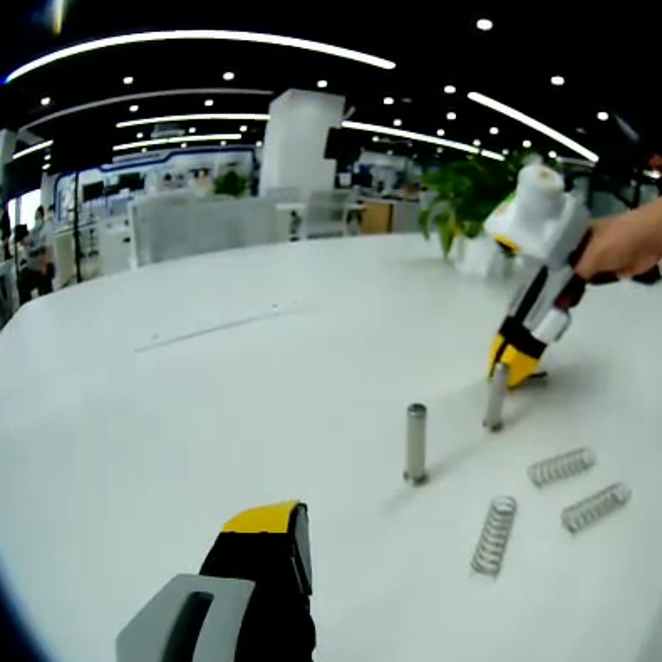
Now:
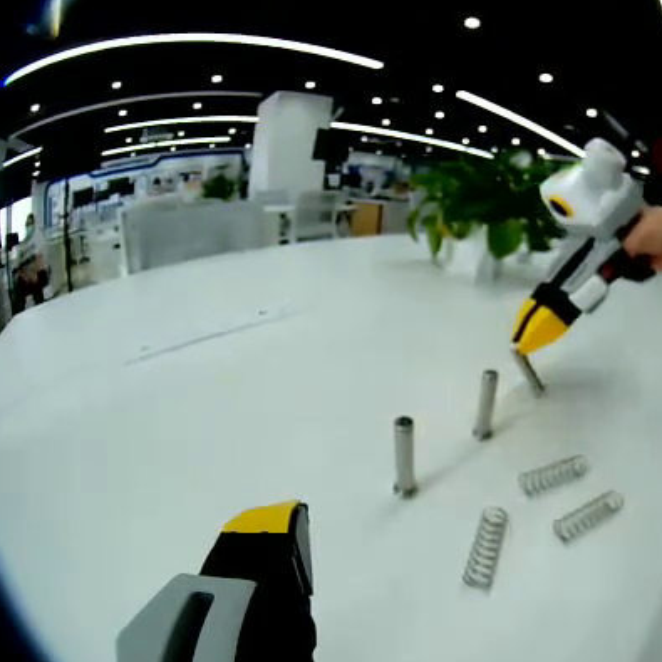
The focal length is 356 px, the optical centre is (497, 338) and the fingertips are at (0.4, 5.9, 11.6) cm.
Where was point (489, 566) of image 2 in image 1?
[497, 553]
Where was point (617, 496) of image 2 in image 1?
[624, 488]
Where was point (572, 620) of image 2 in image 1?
[578, 611]
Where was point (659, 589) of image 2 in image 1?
[661, 586]
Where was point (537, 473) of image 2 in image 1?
[546, 464]
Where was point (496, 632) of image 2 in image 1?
[502, 621]
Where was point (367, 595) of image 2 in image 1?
[375, 583]
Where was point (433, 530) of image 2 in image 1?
[441, 519]
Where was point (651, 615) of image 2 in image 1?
[652, 613]
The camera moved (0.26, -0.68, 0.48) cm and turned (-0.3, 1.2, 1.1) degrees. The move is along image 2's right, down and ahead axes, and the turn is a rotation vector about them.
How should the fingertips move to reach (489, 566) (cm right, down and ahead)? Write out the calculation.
Same point in image 1: (497, 553)
Lens distortion: too large to triangulate
Depth by eye ≈ 16.9 cm
Right of the camera ≈ -0.4 cm
Down from the camera ≈ 12.7 cm
Offset = (right, down, depth) - fingertips = (-0.4, 12.7, 16.9) - (0.4, 5.9, 11.6) = (-0.8, 6.8, 5.3) cm
Between the fingers? no
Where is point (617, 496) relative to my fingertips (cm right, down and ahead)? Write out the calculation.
Same point in image 1: (624, 488)
Lens distortion: too large to triangulate
Depth by eye ≈ 22.0 cm
Right of the camera ≈ 8.3 cm
Down from the camera ≈ 11.0 cm
Offset = (right, down, depth) - fingertips = (8.3, 11.0, 22.0) - (0.4, 5.9, 11.6) = (7.9, 5.1, 10.4) cm
Between the fingers? no
